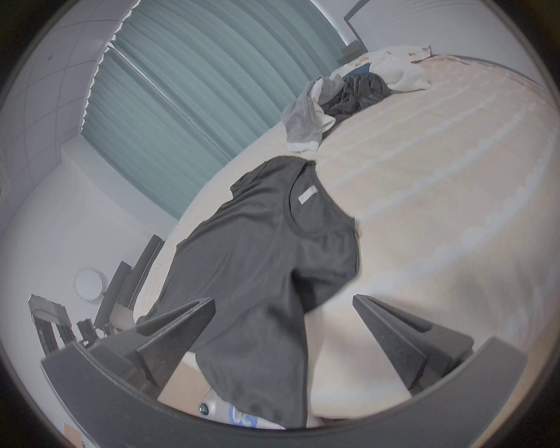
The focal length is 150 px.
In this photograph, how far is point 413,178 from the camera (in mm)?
129

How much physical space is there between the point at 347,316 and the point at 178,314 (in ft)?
0.377

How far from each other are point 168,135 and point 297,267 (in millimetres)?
2167

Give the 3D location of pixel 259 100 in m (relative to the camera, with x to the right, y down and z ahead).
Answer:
(-0.194, -1.203, 1.221)

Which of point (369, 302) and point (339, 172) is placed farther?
point (339, 172)

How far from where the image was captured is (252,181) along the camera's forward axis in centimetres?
40.2

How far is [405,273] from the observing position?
0.297 feet

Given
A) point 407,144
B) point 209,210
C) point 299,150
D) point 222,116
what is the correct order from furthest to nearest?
point 222,116
point 209,210
point 299,150
point 407,144

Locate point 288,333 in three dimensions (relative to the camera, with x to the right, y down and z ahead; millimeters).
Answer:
(8, 95, 114)

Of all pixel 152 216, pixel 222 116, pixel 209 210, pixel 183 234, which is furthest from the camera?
pixel 152 216

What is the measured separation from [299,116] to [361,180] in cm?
25.8

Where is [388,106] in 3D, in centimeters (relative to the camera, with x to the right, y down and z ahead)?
(25.2, -27.3, 24.6)

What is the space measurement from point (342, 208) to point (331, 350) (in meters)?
0.146

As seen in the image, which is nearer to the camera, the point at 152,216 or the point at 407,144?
the point at 407,144

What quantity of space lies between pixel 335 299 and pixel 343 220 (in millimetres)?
83

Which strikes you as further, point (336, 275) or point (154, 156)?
point (154, 156)

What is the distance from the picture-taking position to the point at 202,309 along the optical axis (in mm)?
77

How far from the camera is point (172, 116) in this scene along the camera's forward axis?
1.256 metres

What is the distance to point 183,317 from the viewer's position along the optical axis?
0.202ft

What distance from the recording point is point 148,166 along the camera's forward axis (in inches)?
65.52

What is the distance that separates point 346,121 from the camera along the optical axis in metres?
0.320

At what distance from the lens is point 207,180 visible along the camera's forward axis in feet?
6.219

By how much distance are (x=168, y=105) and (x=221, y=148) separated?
82.7cm
